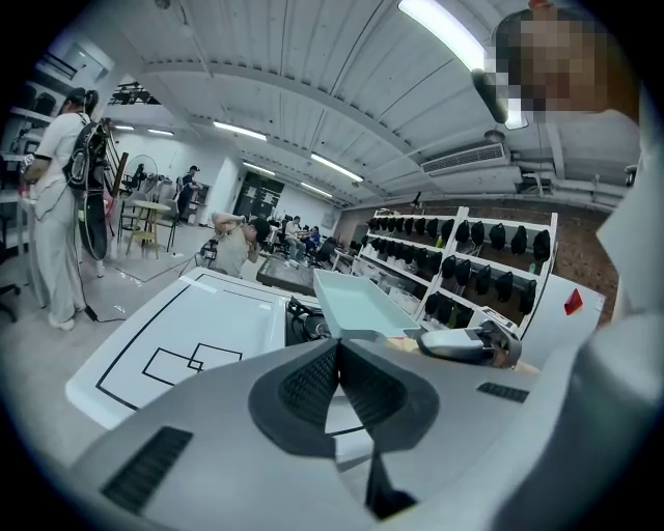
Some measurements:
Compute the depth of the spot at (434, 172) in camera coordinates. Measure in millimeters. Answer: Maybe 2064 millimeters.
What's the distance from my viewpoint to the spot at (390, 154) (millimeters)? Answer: That's 2505 millimeters.
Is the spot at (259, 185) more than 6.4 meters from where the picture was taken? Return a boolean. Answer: False
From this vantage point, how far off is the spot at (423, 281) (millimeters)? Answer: Maybe 1849 millimeters.
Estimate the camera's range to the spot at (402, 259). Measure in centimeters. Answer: Around 231.4 centimeters.
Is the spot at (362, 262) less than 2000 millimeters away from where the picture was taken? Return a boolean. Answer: False
